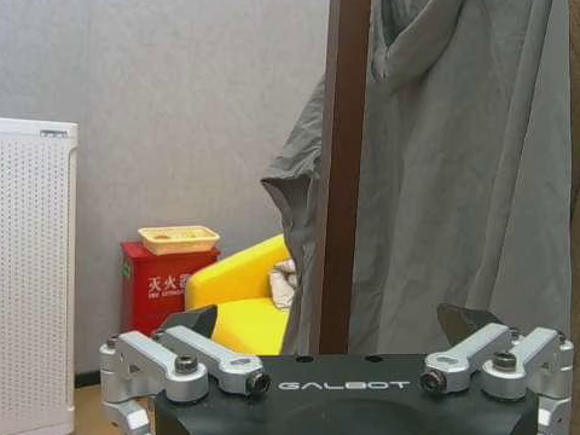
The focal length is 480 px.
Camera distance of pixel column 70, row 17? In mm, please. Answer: 1772 mm.
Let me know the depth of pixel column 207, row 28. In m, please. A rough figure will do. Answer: 2.04 m, roughly.
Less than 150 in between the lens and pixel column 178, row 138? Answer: Yes.
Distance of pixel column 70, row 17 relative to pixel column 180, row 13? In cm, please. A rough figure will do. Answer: Just about 43 cm.
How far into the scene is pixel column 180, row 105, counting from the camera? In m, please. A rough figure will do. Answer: Depth: 2.04 m.
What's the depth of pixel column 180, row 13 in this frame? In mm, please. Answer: Approximately 1970 mm.
